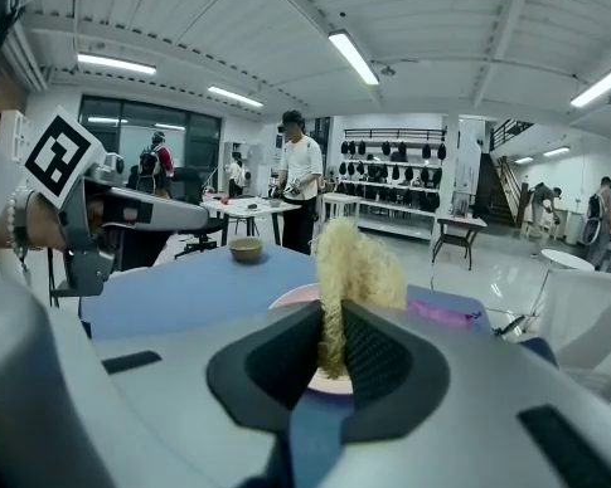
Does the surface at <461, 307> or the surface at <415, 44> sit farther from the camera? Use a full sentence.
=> Of the two, the surface at <461, 307> and the surface at <415, 44>, the farther is the surface at <415, 44>.
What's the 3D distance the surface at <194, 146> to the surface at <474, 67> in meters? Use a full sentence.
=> In the real scene, the surface at <194, 146> and the surface at <474, 67> are separated by 6.14 m, point to point.
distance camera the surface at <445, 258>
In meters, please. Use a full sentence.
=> The estimated depth of the surface at <445, 258> from the camera is 2.39 m.
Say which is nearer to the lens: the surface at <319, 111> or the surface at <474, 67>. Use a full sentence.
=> For the surface at <319, 111> versus the surface at <474, 67>, closer to the camera is the surface at <474, 67>.
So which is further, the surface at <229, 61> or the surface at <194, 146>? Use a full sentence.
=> Ranking the surface at <229, 61> and the surface at <194, 146> by depth, the farther comes out as the surface at <194, 146>.
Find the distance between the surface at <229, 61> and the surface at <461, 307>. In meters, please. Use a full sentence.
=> Between the surface at <229, 61> and the surface at <461, 307>, the distance is 3.86 m.
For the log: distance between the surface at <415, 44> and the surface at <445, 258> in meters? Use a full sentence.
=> The direct distance between the surface at <415, 44> and the surface at <445, 258> works out to 2.99 m.
